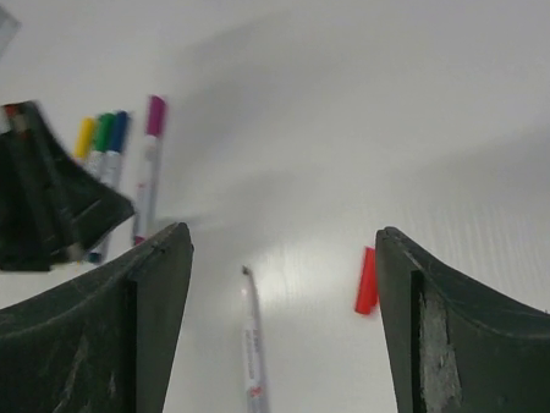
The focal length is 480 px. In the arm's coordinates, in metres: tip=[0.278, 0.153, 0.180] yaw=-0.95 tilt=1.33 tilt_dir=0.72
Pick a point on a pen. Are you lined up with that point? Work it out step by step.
Pen: pixel (256, 378)
Going straight down, the gripper lands at: (400, 316)
Error right in the image: about -0.095 m
Error up in the image: about -0.035 m
Image right, in the arm's axes = (cos(yaw), sin(yaw)) = (cos(-0.95), sin(-0.95)) = (0.582, -0.813)
Image up, in the arm's axes = (-sin(yaw), cos(yaw)) = (0.813, 0.582)
Move = error right * image right + error up * image up = -0.095 * (0.582, -0.813) + (-0.035) * (0.813, 0.582) = (-0.084, 0.057) m
Target = tip + move = (0.278, 0.153) + (-0.084, 0.057) = (0.194, 0.210) m
Distance to move = sqrt((-0.084)^2 + 0.057^2) = 0.102 m
Lined up (within 0.02 m)? 0.102 >= 0.02, so no
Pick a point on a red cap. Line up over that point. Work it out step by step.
Red cap: pixel (366, 280)
Going straight down, the gripper lands at: (400, 316)
Error right in the image: about -0.019 m
Error up in the image: about 0.022 m
Image right, in the arm's axes = (cos(yaw), sin(yaw)) = (cos(-0.95), sin(-0.95)) = (0.582, -0.813)
Image up, in the arm's axes = (-sin(yaw), cos(yaw)) = (0.813, 0.582)
Move = error right * image right + error up * image up = -0.019 * (0.582, -0.813) + 0.022 * (0.813, 0.582) = (0.007, 0.028) m
Target = tip + move = (0.278, 0.153) + (0.007, 0.028) = (0.285, 0.181) m
Distance to move = sqrt(0.007^2 + 0.028^2) = 0.029 m
Already lined up (within 0.02 m)? 0.029 >= 0.02, so no
